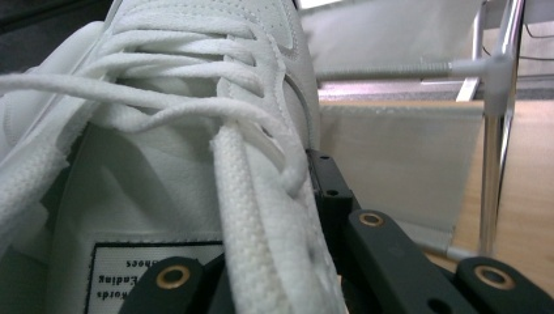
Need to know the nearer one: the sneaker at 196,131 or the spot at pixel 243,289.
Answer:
the spot at pixel 243,289
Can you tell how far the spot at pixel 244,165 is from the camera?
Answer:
0.068 metres
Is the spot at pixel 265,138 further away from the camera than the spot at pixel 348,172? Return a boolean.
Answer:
false
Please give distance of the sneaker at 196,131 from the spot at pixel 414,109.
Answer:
0.473 metres
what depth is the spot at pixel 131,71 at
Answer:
0.091 metres
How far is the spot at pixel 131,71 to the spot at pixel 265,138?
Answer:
0.052 metres
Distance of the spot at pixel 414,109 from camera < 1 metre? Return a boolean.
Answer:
true
